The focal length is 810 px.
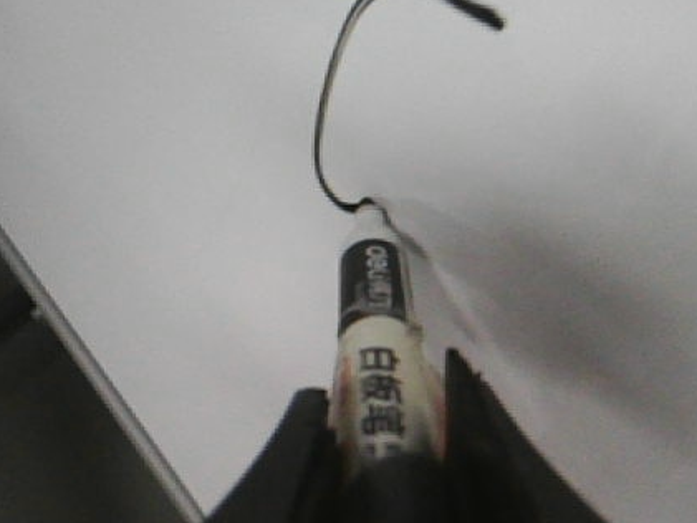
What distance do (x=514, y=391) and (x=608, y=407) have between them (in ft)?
0.083

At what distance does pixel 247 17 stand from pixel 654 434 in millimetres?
140

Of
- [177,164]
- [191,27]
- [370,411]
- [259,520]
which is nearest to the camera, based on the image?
[259,520]

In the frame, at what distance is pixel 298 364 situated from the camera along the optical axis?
0.256m

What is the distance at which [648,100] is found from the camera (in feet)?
0.442

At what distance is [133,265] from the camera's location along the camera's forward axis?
327 millimetres

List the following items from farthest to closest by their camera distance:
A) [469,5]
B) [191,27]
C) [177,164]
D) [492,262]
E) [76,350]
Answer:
[76,350] > [177,164] > [191,27] > [492,262] > [469,5]

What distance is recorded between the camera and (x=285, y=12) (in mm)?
199

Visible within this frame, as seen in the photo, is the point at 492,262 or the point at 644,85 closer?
the point at 644,85

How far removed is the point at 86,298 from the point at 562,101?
291 mm

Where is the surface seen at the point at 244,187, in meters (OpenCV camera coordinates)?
(-0.031, -0.022, 0.243)

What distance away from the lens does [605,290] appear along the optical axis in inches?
6.16

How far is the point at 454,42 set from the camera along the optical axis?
0.162 metres

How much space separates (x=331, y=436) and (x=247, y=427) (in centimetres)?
20.7

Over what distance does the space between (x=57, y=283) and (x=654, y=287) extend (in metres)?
0.332

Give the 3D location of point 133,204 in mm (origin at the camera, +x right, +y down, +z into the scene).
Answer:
(-80, -21, 306)

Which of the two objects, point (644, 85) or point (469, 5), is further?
point (469, 5)

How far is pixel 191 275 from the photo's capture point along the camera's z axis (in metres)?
0.291

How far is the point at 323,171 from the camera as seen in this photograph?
0.212 metres

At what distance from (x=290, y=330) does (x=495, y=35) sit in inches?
4.98

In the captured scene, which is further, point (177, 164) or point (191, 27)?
point (177, 164)

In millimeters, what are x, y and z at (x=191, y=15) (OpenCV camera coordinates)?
(-44, -69, 230)

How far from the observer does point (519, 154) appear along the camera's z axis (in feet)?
0.526
